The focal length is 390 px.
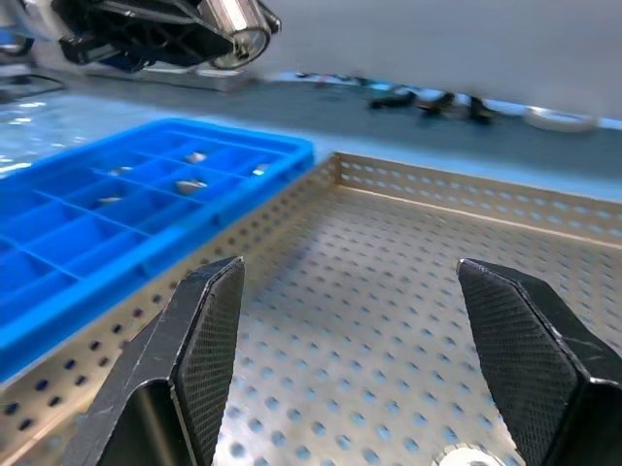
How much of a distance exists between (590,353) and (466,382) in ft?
0.552

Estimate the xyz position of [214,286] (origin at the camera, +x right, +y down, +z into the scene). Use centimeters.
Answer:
(-1.8, 1.1, 7.9)

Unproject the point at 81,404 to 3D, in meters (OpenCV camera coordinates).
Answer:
(-0.124, 0.096, 0.213)

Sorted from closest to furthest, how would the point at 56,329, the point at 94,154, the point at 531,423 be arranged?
the point at 531,423
the point at 56,329
the point at 94,154

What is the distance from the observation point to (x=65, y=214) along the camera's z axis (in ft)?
1.123

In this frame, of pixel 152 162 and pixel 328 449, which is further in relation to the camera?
pixel 152 162

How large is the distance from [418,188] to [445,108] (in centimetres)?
36.7

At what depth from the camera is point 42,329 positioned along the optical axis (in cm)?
20.4

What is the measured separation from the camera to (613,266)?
28.1 cm

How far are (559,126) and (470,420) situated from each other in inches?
20.69

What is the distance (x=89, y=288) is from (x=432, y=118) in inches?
22.81

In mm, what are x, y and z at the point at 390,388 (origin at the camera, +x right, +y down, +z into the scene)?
(48, 86, 210)

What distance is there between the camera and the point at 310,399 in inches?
8.15

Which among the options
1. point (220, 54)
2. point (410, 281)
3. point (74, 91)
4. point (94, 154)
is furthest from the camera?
point (74, 91)

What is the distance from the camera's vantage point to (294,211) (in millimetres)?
375

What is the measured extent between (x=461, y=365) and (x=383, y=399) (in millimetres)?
52

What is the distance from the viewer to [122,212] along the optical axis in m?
0.341

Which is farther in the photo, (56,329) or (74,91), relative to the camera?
(74,91)

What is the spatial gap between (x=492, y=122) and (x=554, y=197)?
327 millimetres

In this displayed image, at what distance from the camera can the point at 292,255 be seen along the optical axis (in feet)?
1.064

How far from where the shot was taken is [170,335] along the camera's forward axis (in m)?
0.066

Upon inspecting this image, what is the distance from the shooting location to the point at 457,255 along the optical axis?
12.02 inches
